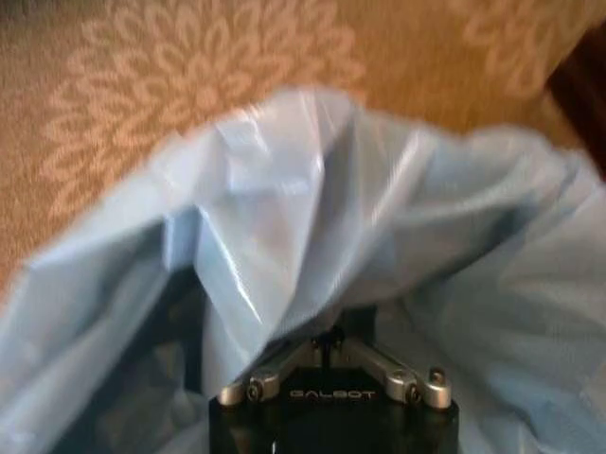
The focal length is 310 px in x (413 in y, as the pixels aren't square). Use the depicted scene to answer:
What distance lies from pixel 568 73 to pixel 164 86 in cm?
54.4

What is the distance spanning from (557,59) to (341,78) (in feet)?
1.032

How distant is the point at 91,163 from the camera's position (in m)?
0.406

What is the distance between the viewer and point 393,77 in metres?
0.439

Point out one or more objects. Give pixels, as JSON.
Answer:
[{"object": "wrinkled garbage bag", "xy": [331, 208]}]

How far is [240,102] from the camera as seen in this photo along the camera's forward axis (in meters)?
0.429

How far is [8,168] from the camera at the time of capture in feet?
1.329

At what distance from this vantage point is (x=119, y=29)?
46.1cm

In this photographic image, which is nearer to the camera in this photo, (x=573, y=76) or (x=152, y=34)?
(x=573, y=76)

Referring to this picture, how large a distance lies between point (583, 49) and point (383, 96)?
0.794 ft

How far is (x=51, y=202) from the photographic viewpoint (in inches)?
15.48

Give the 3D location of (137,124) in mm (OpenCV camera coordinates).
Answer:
(-232, -111, 420)

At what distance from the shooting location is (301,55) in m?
0.449

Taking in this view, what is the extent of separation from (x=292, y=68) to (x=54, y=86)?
0.338 meters

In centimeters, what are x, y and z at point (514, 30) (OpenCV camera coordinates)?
(31.1, -22.6, 45.8)

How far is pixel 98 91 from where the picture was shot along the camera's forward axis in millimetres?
434

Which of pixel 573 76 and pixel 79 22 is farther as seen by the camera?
pixel 79 22
